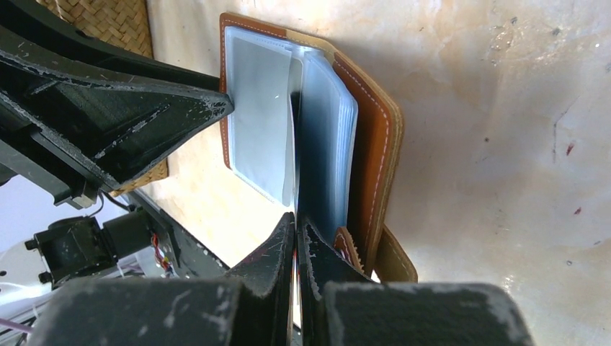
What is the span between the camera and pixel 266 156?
7.14 inches

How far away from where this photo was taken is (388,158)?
111 millimetres

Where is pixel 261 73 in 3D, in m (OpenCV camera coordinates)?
(-0.023, -0.053, 0.161)

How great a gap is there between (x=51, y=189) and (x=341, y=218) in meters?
0.150

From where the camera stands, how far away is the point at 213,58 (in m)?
0.208

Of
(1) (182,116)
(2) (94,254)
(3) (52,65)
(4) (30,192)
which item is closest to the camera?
(3) (52,65)

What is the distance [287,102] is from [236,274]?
9.7cm

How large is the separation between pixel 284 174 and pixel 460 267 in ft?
0.316

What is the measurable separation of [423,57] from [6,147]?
182mm

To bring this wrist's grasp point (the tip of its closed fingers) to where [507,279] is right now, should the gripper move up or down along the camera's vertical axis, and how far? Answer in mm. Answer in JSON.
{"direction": "down", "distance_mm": 17}

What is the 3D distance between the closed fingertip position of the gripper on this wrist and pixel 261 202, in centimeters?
8.4

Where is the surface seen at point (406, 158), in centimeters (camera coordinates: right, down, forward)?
(4.1, -0.7, 12.6)

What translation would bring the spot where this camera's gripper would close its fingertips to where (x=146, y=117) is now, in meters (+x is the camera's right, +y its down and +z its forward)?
(-0.082, -0.051, 0.019)

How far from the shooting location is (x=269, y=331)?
0.174ft

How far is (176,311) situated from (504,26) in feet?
0.346

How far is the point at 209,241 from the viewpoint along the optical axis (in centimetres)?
34.6

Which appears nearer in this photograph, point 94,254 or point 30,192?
point 94,254

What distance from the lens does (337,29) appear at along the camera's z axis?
0.129 meters

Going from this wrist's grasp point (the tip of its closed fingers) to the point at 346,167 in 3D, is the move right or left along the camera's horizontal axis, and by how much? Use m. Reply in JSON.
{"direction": "right", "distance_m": 0.019}

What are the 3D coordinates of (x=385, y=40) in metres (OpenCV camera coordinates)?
(0.029, -0.050, 0.115)

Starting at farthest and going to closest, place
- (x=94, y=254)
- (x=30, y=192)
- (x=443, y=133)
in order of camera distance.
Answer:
(x=30, y=192)
(x=94, y=254)
(x=443, y=133)

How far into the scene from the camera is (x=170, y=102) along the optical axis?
16.9 centimetres

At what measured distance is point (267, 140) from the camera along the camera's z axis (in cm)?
17.6

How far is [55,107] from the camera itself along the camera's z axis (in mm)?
147

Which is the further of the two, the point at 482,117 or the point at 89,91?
the point at 89,91

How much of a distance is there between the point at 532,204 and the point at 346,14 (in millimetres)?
96

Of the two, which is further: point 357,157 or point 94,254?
point 94,254
